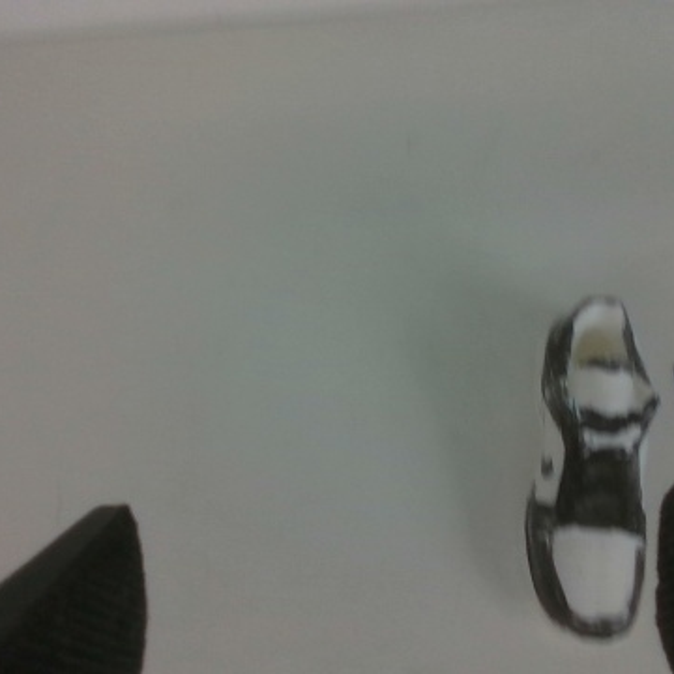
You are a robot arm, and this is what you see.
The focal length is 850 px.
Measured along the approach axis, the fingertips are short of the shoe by 0.22 m.
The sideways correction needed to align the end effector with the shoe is 0.09 m right.
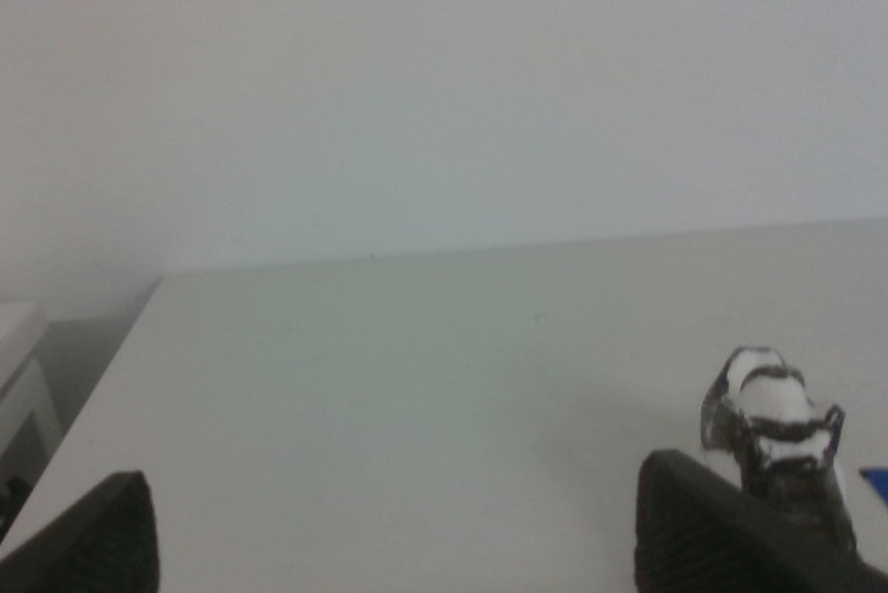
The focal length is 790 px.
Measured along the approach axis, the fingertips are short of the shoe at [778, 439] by 0.16 m.
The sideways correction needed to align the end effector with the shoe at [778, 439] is 0.15 m right.
